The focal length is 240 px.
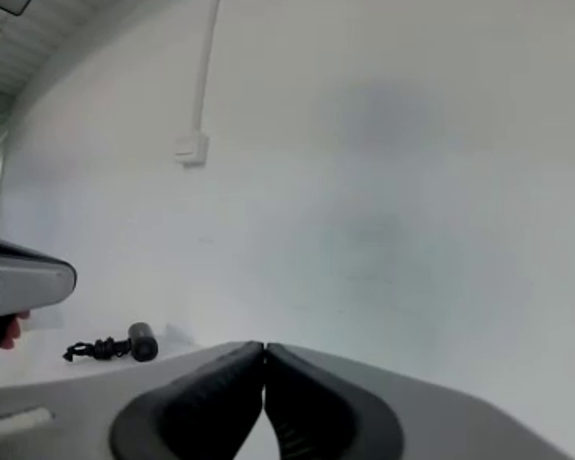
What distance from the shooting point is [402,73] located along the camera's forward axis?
1.597ft

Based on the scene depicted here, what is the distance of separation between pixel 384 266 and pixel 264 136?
0.43 meters

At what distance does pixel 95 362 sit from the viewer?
0.45m

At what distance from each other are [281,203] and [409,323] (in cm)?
39.7

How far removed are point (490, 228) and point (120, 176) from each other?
112.7 centimetres

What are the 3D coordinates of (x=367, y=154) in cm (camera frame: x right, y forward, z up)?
(18.0, 51.3, 16.9)

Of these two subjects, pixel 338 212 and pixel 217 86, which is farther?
pixel 217 86

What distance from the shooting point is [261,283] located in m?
0.58

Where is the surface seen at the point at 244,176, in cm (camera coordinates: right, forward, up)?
(-11.2, 60.3, 14.0)

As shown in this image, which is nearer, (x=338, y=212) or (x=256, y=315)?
(x=338, y=212)

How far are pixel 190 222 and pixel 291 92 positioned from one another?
452 millimetres

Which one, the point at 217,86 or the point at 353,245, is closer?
the point at 353,245

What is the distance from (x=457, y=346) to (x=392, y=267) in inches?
9.17

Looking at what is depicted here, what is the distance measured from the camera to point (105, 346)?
18.26 inches

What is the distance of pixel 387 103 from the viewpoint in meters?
0.50

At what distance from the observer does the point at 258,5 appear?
60.7 cm

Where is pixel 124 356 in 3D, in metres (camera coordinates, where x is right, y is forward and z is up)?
(-0.424, 0.506, -0.338)

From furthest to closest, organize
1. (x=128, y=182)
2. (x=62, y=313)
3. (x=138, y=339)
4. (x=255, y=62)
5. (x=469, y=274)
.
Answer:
(x=62, y=313) > (x=128, y=182) > (x=255, y=62) > (x=138, y=339) > (x=469, y=274)

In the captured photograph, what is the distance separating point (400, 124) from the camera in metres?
0.49

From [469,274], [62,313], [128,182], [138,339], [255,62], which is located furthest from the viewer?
[62,313]

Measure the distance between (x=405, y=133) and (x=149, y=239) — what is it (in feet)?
2.58

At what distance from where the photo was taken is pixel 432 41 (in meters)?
0.46

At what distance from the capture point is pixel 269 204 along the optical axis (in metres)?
0.58
